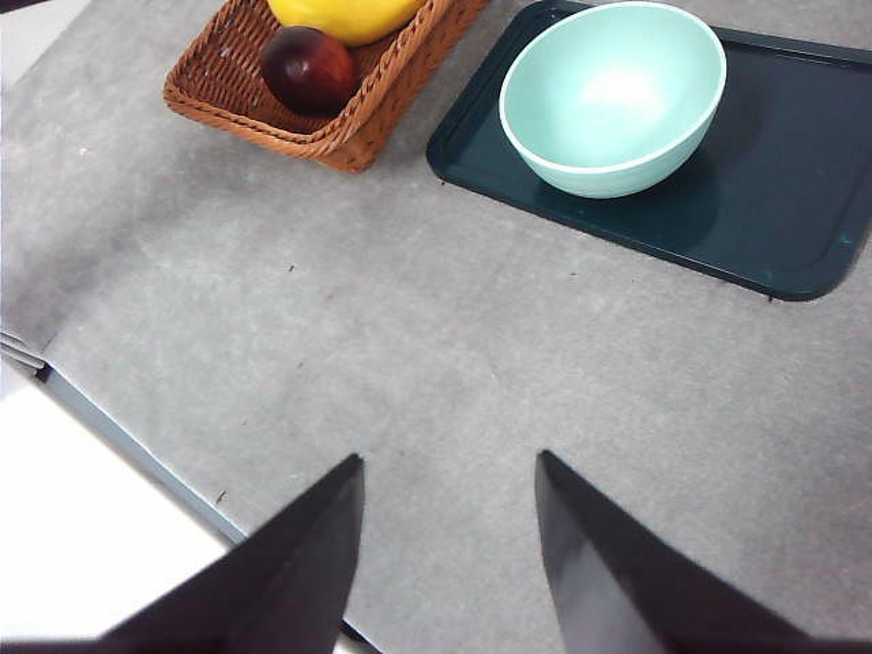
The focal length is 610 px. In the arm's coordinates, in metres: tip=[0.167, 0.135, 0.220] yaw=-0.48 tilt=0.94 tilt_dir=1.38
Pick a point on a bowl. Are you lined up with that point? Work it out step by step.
Bowl: at (609, 98)
Going straight down, the gripper lands at: (600, 590)
Offset right in the picture ≈ 0.041 m
Offset up in the picture ≈ 0.283 m
Picture right, in the arm's axes = (cos(yaw), sin(yaw)) = (cos(-0.48), sin(-0.48)) = (0.887, -0.462)
Picture up, in the arm's axes = (-sin(yaw), cos(yaw)) = (0.462, 0.887)
Move = offset right × picture right + offset up × picture up = 0.041 × (0.887, -0.462) + 0.283 × (0.462, 0.887) = (0.167, 0.232) m
Goal = tip + move = (0.167, 0.135) + (0.167, 0.232) = (0.334, 0.367) m
Distance to move = √(0.167² + 0.232²) = 0.286 m
Lined up (within 0.02 m)? 0.286 ≥ 0.02, so no
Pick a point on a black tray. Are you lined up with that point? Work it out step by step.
Black tray: at (767, 210)
Going straight down, the gripper lands at: (600, 590)
Offset right in the picture ≈ 0.111 m
Offset up in the picture ≈ 0.187 m
Picture right, in the arm's axes = (cos(yaw), sin(yaw)) = (cos(-0.48), sin(-0.48)) = (0.887, -0.462)
Picture up, in the arm's axes = (-sin(yaw), cos(yaw)) = (0.462, 0.887)
Move = offset right × picture right + offset up × picture up = 0.111 × (0.887, -0.462) + 0.187 × (0.462, 0.887) = (0.185, 0.115) m
Goal = tip + move = (0.167, 0.135) + (0.185, 0.115) = (0.352, 0.250) m
Distance to move = √(0.185² + 0.115²) = 0.218 m
Lined up (within 0.02 m)? 0.218 ≥ 0.02, so no
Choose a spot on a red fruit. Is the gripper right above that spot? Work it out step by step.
Red fruit: at (307, 67)
Going straight down, the gripper lands at: (600, 590)
Offset right in the picture ≈ -0.152 m
Offset up in the picture ≈ 0.331 m
Picture right, in the arm's axes = (cos(yaw), sin(yaw)) = (cos(-0.48), sin(-0.48)) = (0.887, -0.462)
Picture up, in the arm's axes = (-sin(yaw), cos(yaw)) = (0.462, 0.887)
Move = offset right × picture right + offset up × picture up = -0.152 × (0.887, -0.462) + 0.331 × (0.462, 0.887) = (0.018, 0.364) m
Goal = tip + move = (0.167, 0.135) + (0.018, 0.364) = (0.185, 0.499) m
Distance to move = √(0.018² + 0.364²) = 0.364 m
Lined up (within 0.02 m)? 0.364 ≥ 0.02, so no
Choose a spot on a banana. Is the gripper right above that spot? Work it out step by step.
Banana: at (356, 21)
Going straight down, the gripper lands at: (600, 590)
Offset right in the picture ≈ -0.126 m
Offset up in the picture ≈ 0.390 m
Picture right, in the arm's axes = (cos(yaw), sin(yaw)) = (cos(-0.48), sin(-0.48)) = (0.887, -0.462)
Picture up, in the arm's axes = (-sin(yaw), cos(yaw)) = (0.462, 0.887)
Move = offset right × picture right + offset up × picture up = -0.126 × (0.887, -0.462) + 0.390 × (0.462, 0.887) = (0.068, 0.404) m
Goal = tip + move = (0.167, 0.135) + (0.068, 0.404) = (0.235, 0.539) m
Distance to move = √(0.068² + 0.404²) = 0.410 m
Lined up (within 0.02 m)? 0.410 ≥ 0.02, so no
